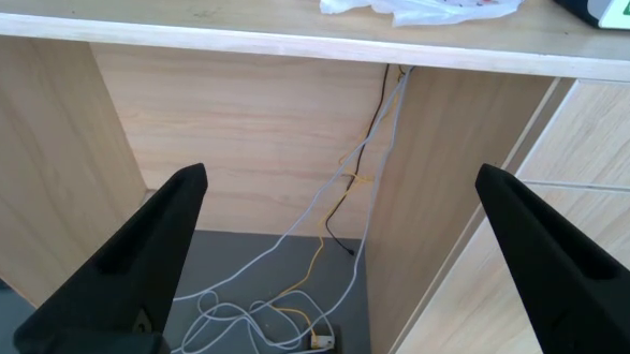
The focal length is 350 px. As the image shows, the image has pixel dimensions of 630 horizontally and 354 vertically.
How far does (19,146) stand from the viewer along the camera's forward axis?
2.211 ft

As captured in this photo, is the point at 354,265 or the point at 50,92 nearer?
the point at 50,92

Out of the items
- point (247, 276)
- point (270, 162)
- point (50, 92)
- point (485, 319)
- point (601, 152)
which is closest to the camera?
point (601, 152)

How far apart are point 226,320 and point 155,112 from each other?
0.65 metres

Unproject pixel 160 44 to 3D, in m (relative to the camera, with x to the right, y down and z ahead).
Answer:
(-0.129, -0.110, 0.304)

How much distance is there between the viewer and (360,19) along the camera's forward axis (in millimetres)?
321

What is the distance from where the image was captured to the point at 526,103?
38.1 cm

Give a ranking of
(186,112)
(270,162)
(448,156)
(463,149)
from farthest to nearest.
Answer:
(270,162), (186,112), (448,156), (463,149)

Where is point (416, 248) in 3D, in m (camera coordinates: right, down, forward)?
(0.203, 0.143, 0.705)

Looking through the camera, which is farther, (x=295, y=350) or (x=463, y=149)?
(x=295, y=350)

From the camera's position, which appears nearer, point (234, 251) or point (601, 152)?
point (601, 152)

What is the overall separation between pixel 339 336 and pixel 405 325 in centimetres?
38.7

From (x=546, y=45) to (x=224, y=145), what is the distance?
85.7 centimetres

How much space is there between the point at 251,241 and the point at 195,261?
0.651 ft

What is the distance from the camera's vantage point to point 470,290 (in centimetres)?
57.3

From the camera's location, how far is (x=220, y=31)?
0.30 meters

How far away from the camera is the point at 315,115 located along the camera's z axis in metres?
0.95

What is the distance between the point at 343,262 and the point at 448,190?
721 millimetres

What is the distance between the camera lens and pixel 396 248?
2.789ft

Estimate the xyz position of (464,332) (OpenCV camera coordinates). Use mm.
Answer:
(297, 310, 700)

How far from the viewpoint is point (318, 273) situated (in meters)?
1.20

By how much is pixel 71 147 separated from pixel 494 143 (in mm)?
847

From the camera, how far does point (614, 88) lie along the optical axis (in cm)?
31.1
